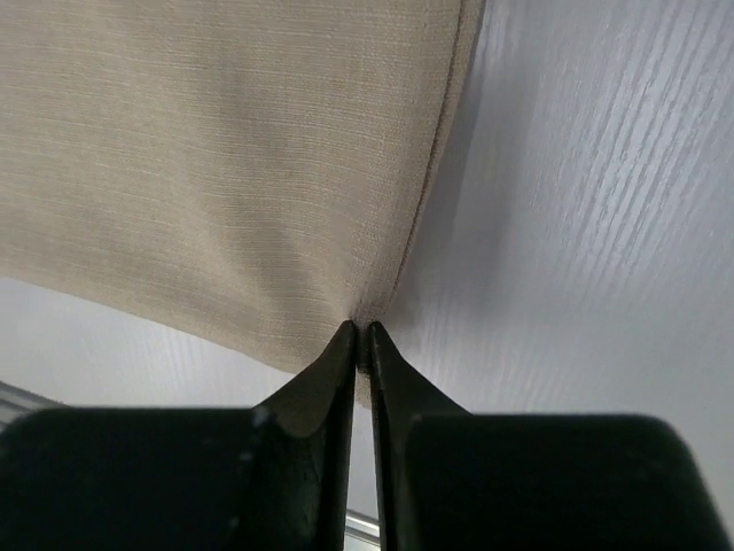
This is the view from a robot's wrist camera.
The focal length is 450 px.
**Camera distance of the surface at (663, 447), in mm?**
33 mm, roughly.

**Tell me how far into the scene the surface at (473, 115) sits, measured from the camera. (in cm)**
It's roughly 12.2 cm from the lens.

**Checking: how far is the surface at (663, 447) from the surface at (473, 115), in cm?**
It's about 10.6 cm.

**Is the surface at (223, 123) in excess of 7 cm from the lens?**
Yes

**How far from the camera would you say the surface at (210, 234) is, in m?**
0.166 m.

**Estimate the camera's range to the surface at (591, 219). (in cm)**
Depth: 12.6 cm.

